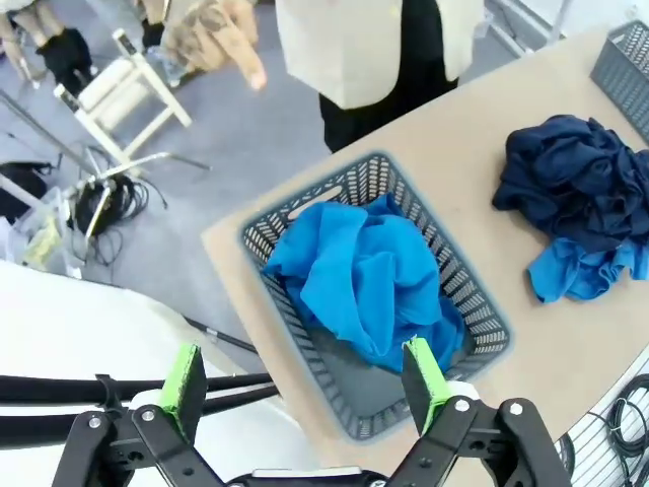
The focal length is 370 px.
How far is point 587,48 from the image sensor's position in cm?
61.7

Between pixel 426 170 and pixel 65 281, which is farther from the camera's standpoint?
pixel 65 281

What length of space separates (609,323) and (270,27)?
217.6cm

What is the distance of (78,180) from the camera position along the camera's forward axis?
5.866 ft

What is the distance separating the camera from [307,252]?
45.5 centimetres

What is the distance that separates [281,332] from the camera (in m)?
0.526

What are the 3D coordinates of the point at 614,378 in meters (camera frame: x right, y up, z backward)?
(0.475, -0.207, -0.427)

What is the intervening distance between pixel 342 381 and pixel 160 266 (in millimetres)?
1288

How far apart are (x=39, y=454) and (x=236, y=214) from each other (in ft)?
1.790

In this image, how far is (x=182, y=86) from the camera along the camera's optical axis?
1.843 m

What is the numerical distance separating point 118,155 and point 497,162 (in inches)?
65.25

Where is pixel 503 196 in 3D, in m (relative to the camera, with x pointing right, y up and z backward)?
(0.281, 0.082, -0.508)

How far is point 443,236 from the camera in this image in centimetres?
41.5

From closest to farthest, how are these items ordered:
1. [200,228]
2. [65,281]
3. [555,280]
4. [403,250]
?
[403,250] < [555,280] < [65,281] < [200,228]

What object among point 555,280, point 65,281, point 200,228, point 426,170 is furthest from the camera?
point 200,228

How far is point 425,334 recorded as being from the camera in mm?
450

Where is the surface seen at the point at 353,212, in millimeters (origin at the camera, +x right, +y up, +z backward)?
(43, 46, -450)

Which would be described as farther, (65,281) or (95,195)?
(95,195)

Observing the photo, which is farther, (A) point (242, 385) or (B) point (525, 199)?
(A) point (242, 385)

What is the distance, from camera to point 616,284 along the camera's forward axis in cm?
47.1

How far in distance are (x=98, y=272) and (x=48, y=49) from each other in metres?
1.594

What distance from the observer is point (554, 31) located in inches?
42.05

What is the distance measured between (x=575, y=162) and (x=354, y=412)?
464 mm
